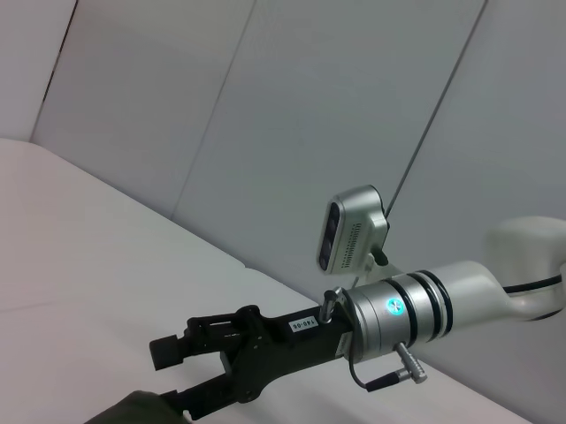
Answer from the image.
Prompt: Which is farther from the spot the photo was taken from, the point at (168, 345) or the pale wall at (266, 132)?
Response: Probably the pale wall at (266, 132).

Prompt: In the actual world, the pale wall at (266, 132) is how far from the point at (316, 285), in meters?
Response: Looks like 0.288 m.

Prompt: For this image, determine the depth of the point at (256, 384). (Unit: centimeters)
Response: The point at (256, 384) sits about 43.5 cm away.

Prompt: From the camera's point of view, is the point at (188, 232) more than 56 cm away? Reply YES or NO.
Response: YES

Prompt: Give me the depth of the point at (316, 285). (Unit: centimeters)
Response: Depth: 94.3 cm.

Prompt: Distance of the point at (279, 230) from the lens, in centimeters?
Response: Roughly 96.6 cm from the viewpoint.

